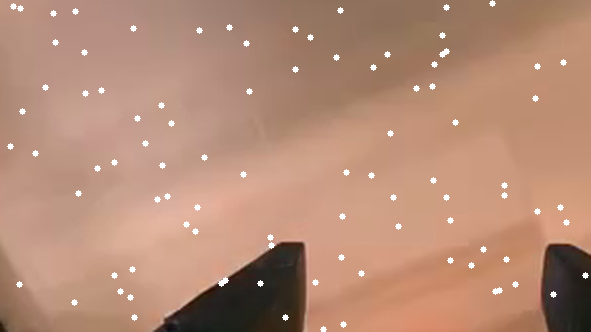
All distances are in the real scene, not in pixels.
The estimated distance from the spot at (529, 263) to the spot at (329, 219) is 0.065 metres.
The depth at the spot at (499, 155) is 0.188 metres.
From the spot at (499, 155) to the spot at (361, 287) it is 0.061 metres.
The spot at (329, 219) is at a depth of 0.201 metres.
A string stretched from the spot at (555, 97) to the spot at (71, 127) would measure 0.143 metres.
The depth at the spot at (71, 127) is 0.202 metres.
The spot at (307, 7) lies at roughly 0.182 metres from the camera.
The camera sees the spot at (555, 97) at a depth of 0.180 metres.
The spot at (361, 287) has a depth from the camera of 0.207 metres.
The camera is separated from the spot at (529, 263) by 0.197 metres.
